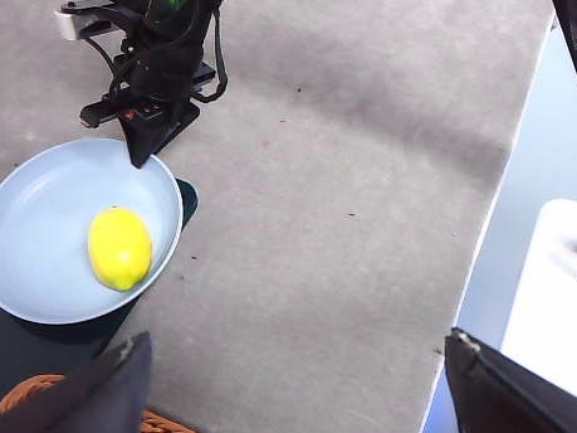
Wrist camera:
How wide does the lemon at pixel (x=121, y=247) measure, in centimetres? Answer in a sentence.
Measured across, the lemon at pixel (x=121, y=247) comes to 5.7 centimetres.
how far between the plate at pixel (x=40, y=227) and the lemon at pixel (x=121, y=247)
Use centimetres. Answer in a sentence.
The distance from the plate at pixel (x=40, y=227) to the lemon at pixel (x=121, y=247) is 13.3 centimetres.
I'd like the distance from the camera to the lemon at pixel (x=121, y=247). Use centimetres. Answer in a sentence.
From the lens, the lemon at pixel (x=121, y=247) is about 50.8 centimetres away.
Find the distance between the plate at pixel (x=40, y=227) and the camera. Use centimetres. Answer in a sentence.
From where the picture was taken, the plate at pixel (x=40, y=227) is about 58.6 centimetres away.
